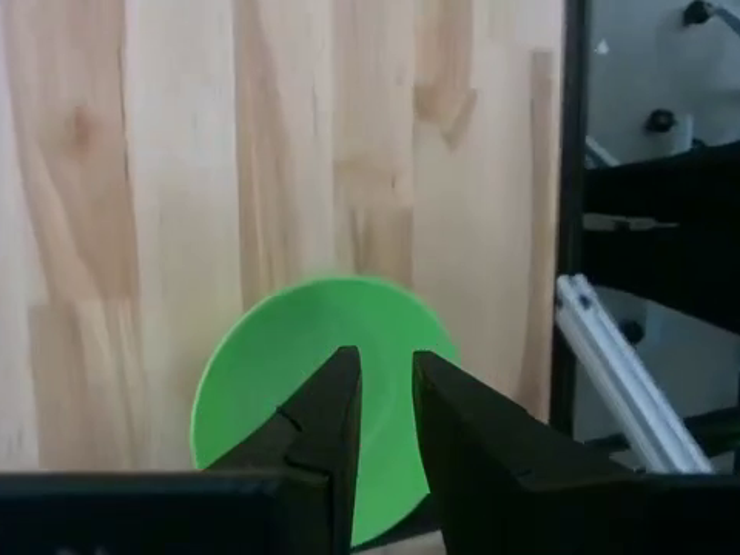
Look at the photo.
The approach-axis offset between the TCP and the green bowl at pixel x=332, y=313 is 4.6in.
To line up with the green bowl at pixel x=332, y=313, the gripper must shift left.
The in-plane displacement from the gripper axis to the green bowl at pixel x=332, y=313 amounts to 0.6in left and 1.5in down.
